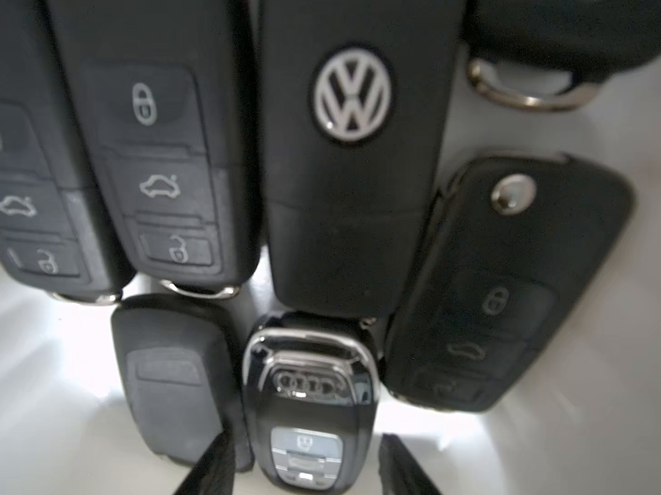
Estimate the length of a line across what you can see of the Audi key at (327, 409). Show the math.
Real size ≈ 3.8 cm
Endpoints: (243, 393), (374, 418)
Size in the image = √((374 - 243)² + (418 - 393)²) = 133 px
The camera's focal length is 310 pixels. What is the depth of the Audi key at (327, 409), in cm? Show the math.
Depth = focal length × real size / size in the image = 310 × 3.8 / 133 = 8.9 cm
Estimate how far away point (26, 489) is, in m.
0.094
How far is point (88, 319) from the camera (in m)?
0.097
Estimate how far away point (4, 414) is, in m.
0.088
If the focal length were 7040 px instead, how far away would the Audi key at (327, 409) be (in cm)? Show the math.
Depth = focal length × real size / size in the image = 7040 × 3.8 / 133 = 201.1 cm
